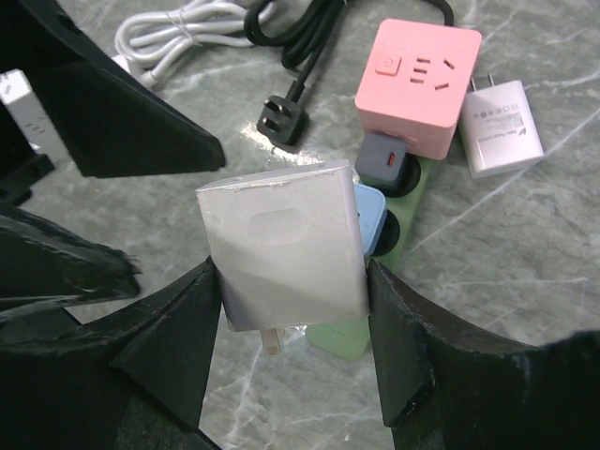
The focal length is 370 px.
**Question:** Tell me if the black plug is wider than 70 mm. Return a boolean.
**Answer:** false

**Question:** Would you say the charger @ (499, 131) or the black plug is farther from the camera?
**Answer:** That's the black plug.

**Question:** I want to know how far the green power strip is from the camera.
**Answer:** The depth is 261 mm.

